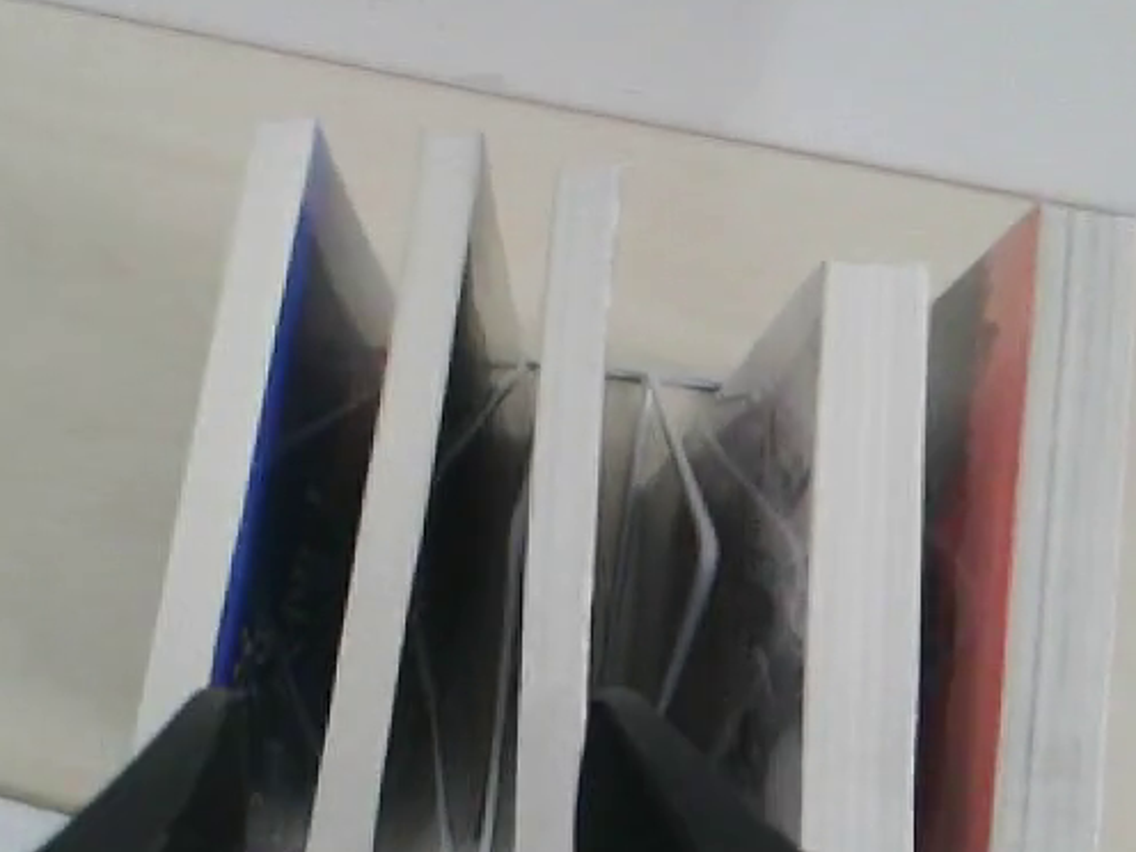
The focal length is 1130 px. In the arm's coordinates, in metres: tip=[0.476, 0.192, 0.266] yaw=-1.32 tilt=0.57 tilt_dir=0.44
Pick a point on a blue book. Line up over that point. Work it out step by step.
Blue book: pixel (266, 438)
Where the gripper would land: (499, 720)
Gap right in the image ≈ -0.038 m
Gap up in the image ≈ 0.054 m
Image right, in the arm's axes = (cos(yaw), sin(yaw)) = (cos(-1.32), sin(-1.32)) = (0.248, -0.969)
Image up, in the arm's axes = (-sin(yaw), cos(yaw)) = (0.969, 0.248)
Move = gap right × image right + gap up × image up = -0.038 × (0.248, -0.969) + 0.054 × (0.969, 0.248) = (0.043, 0.050) m
Target = tip + move = (0.476, 0.192) + (0.043, 0.050) = (0.519, 0.242) m
Length of the move = √(0.043² + 0.050²) = 0.066 m
Lined up before moving (within 0.02 m)? 0.066 ≥ 0.02, so no
